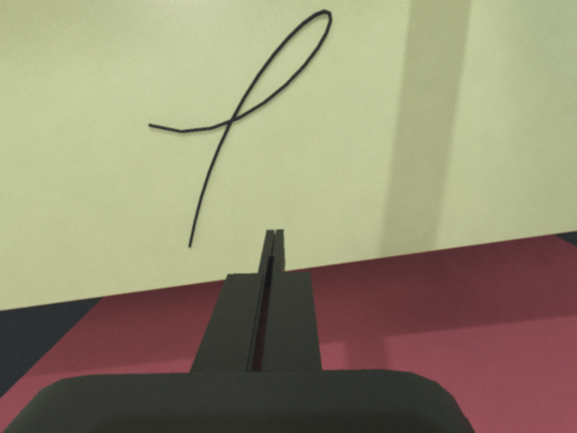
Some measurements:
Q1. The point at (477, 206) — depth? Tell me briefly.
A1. About 355 millimetres from the camera.

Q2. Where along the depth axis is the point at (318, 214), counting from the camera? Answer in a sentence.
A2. It's about 366 millimetres away.

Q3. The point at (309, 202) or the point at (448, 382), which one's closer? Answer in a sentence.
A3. I'd say the point at (309, 202).

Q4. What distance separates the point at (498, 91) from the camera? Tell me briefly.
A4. Close to 310 millimetres.

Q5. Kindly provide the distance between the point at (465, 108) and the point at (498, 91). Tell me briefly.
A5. Close to 34 millimetres.

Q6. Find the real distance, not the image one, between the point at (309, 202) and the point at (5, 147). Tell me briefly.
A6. Estimated: 370 millimetres.

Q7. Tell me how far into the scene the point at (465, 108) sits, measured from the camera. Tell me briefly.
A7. 317 millimetres.

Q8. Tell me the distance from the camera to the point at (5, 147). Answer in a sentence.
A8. It's 350 millimetres away.

